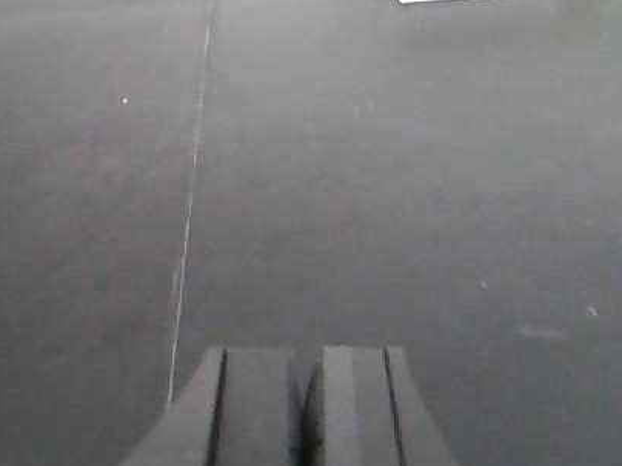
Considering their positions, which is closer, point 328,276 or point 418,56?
point 328,276

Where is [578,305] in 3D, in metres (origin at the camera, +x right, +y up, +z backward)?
(0.110, -0.030, -0.316)

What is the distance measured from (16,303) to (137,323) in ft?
0.19

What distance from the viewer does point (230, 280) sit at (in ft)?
1.12

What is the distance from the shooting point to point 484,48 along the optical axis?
51.8 cm

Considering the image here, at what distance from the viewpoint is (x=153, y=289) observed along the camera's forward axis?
13.33 inches

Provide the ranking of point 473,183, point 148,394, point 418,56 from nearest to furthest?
1. point 148,394
2. point 473,183
3. point 418,56

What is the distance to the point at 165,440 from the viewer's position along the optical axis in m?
0.09

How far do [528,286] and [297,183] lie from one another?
0.13 meters

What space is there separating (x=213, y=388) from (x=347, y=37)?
0.48 m

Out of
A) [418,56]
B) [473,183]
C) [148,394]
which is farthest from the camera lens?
[418,56]

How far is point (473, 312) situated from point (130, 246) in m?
0.16

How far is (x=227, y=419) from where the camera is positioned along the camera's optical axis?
0.10 metres

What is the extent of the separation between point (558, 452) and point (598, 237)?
12.5 cm

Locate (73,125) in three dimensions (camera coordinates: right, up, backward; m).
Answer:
(-0.146, 0.067, -0.466)

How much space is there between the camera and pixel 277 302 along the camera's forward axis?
0.33 meters

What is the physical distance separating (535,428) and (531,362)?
0.03 m

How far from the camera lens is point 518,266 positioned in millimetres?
337

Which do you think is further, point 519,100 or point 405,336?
point 519,100

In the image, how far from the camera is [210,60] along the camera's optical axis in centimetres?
53.2

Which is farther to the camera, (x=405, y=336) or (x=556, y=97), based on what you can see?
(x=556, y=97)

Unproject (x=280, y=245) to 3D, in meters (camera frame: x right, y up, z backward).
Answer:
(-0.014, -0.006, -0.359)

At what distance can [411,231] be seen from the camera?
36.2 cm
